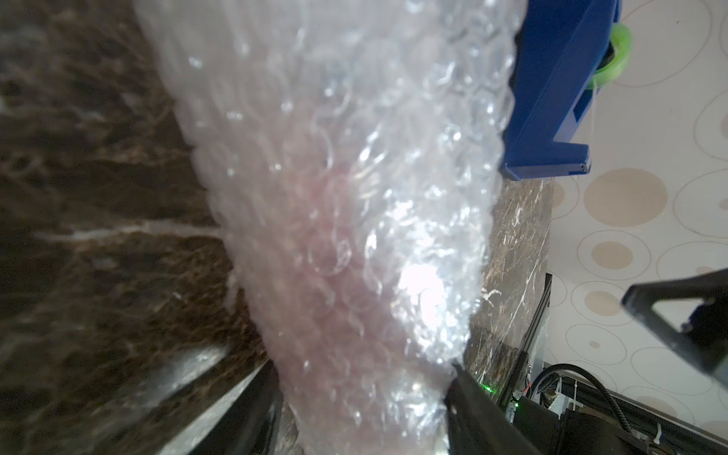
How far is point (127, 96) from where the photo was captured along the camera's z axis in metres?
0.065

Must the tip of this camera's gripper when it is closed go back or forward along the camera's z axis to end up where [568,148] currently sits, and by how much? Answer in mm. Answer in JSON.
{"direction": "forward", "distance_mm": 112}

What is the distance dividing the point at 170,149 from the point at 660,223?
677 millimetres

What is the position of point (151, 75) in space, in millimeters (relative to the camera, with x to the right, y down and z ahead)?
(-56, -38, 67)

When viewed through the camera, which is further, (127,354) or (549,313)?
(549,313)

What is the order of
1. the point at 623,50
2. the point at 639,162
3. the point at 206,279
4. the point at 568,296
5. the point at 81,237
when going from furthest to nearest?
1. the point at 568,296
2. the point at 639,162
3. the point at 623,50
4. the point at 206,279
5. the point at 81,237

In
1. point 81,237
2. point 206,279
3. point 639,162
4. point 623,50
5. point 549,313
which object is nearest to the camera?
point 81,237

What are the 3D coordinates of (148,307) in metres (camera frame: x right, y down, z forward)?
(-0.062, 0.022, 0.074)

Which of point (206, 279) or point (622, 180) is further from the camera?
point (622, 180)

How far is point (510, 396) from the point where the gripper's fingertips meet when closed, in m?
0.440

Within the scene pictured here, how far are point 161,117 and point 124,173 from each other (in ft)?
0.056

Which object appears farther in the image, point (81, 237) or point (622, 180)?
point (622, 180)

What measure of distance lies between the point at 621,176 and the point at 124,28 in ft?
2.109

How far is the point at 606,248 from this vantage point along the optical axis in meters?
0.502

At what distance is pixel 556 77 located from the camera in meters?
0.211

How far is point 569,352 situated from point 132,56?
889mm

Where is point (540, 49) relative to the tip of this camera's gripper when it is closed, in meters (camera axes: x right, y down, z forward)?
(0.156, -0.194, 0.125)

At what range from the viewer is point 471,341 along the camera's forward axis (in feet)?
0.880

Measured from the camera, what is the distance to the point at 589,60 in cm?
19.9

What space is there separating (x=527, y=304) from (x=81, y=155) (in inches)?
21.32

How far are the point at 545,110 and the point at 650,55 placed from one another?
341 mm

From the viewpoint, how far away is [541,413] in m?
0.380

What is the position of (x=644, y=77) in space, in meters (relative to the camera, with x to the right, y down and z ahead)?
(0.427, -0.212, 0.382)

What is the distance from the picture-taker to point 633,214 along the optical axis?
1.492ft

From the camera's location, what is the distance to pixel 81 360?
6.5 cm

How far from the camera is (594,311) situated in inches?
22.25

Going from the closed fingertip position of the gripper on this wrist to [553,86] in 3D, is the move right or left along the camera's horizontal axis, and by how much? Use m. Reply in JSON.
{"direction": "right", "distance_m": 0.160}
